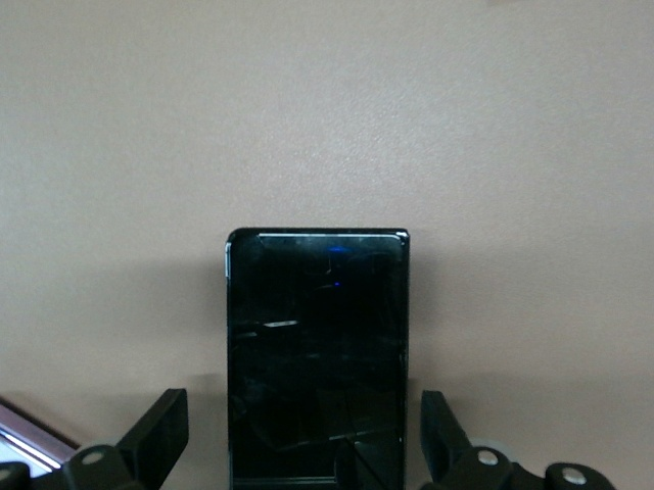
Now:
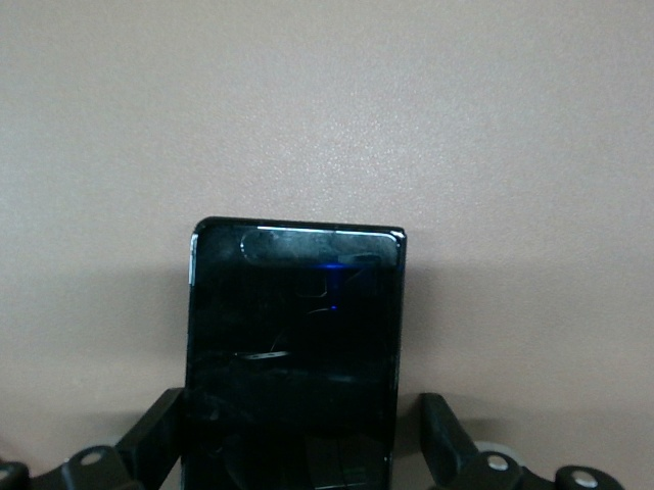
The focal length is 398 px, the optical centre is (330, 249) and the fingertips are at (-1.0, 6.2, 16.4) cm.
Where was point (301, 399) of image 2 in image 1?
[327, 377]
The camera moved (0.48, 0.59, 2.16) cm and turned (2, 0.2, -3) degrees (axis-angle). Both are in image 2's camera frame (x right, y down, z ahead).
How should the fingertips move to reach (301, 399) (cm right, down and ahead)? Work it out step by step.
Match in image 1: (327, 377)
Lens distortion: small
Corrected for the turn = (327, 377) rotated by (-2, -0.2, 3) degrees = (318, 392)
Shift in x = 318 - 301 = 17 px
Pixels from centre = 318 - 330 = -12 px
Depth = (focal length × move right - pixels from centre × move ahead) / shift = (398 × 0.48 - (-12) × 2.16) / 17 = (191.04 - (-25.92)) / 17 = 216.96 / 17 = 12.8 cm
Right of the camera = (x - centre x) × depth / focal length = (301 - 330) × 12.8 / 398 = -0.9 cm
Down from the camera = (y - centre y) × depth / focal length = (399 - 249) × 12.8 / 398 = 4.8 cm
Offset = (right, down, depth) - fingertips = (-0.9, 4.8, 12.8) - (-1.0, 6.2, 16.4) = (0.1, -1.4, -3.6) cm
Between the fingers? maybe
